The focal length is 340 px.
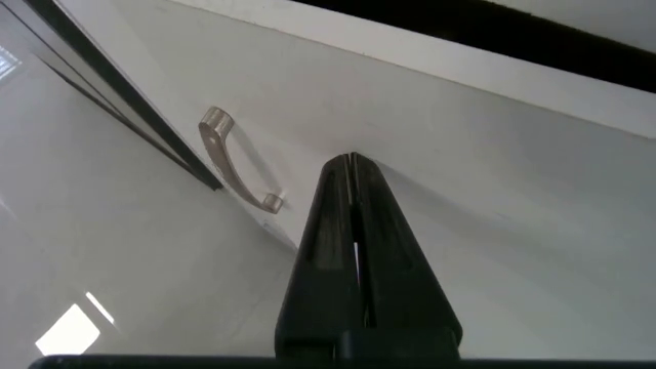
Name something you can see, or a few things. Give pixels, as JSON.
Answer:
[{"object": "handle", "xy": [221, 158]}]

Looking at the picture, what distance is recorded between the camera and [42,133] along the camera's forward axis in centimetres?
118.3

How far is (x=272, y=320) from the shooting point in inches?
33.48

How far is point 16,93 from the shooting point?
1256 mm

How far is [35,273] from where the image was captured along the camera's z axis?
0.984 meters

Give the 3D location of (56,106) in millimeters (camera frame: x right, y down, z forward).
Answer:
(-994, -286, 1222)

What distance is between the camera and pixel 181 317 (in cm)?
88.4

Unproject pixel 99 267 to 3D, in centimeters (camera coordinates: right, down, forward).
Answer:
(-65.9, 24.2, 96.5)

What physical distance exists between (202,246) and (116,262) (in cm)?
26.4

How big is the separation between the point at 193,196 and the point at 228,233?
17.0 centimetres

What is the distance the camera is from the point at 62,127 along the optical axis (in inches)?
46.42

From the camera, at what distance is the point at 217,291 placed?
0.894m

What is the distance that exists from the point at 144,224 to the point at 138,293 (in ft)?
0.646

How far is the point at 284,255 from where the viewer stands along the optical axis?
90.4 centimetres

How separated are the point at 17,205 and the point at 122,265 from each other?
47.1cm
